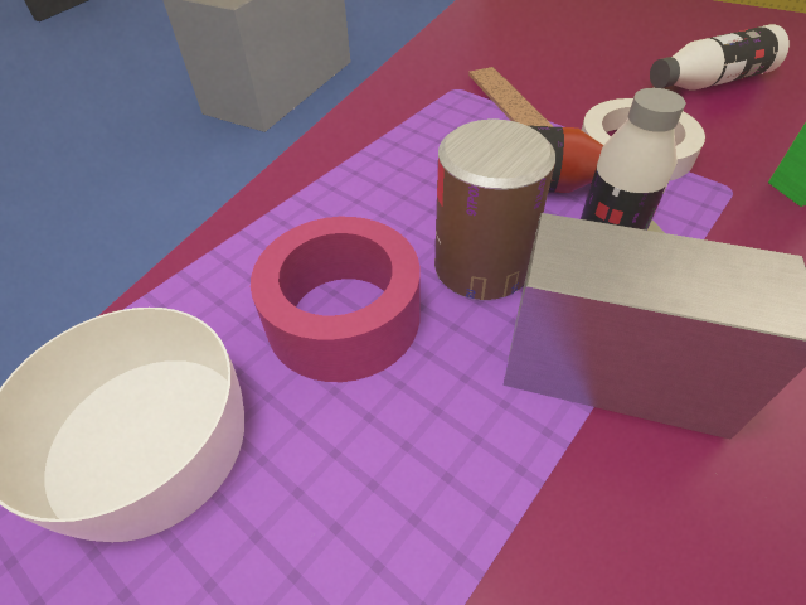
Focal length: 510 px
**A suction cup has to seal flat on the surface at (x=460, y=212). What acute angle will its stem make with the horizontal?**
0°

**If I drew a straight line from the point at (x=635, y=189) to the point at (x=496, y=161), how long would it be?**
10 centimeters

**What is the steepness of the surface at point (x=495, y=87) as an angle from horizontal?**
1°

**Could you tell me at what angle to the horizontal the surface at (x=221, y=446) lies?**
87°

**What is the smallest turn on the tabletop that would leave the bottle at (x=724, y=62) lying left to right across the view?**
21°

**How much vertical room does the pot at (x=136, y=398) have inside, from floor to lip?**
5 centimeters

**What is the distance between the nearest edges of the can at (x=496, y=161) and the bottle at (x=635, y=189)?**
4 centimeters

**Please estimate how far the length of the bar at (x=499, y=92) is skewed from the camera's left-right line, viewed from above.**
71°

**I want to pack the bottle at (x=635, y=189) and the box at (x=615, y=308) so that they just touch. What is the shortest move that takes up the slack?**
6 centimeters

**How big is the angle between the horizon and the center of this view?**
50°

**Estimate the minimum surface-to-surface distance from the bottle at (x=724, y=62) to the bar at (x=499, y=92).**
14 centimeters

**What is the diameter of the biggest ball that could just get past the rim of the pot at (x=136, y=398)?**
13 centimeters

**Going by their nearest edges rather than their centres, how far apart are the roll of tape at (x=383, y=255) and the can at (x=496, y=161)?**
2 centimeters

